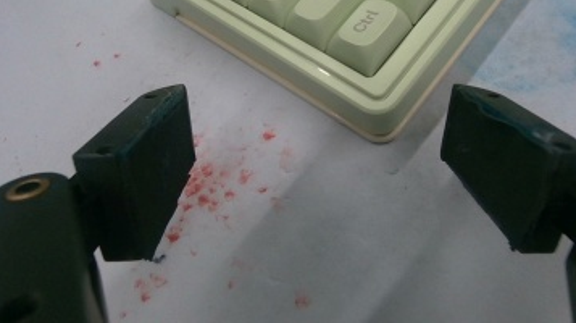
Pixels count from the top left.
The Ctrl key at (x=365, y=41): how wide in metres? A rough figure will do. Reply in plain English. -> The Ctrl key at (x=365, y=41): about 0.02 meters.
